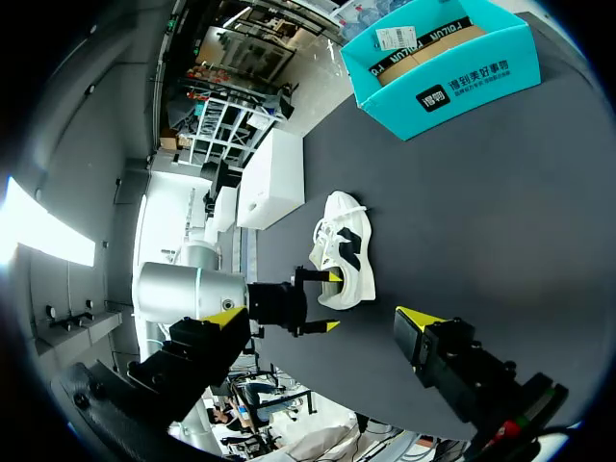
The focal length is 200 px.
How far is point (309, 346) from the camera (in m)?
0.61
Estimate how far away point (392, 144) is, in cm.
43.1
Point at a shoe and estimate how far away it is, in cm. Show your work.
Location: (341, 236)
Edge pixels: (336, 191), (344, 309)
Span in pixels = √((344 - 336)² + (309 - 191)²) = 118 px
True span ≈ 27.9 cm
Distance from the camera = focal length · true span / span in pixels = 200 · 27.9 / 118 = 47.3 cm
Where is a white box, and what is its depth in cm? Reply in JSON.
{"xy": [272, 177], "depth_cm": 63.3}
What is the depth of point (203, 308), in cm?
23.6
